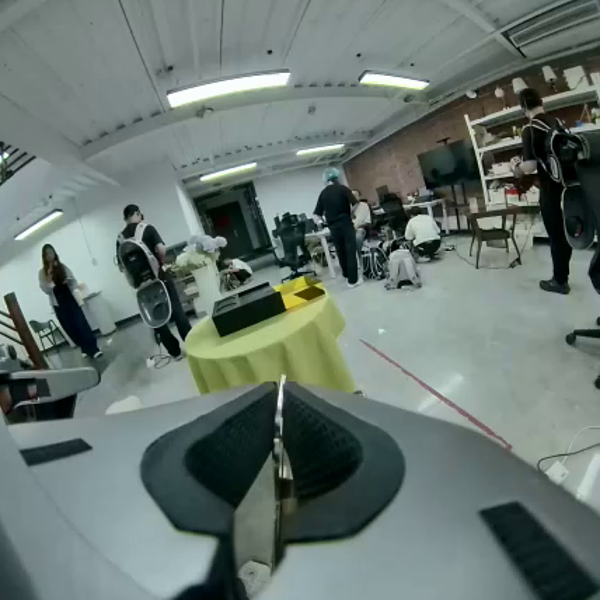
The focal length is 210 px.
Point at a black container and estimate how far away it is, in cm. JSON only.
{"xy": [248, 311], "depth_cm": 72.2}
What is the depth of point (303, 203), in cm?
536.5
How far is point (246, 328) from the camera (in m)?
0.722
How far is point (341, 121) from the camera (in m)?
3.918
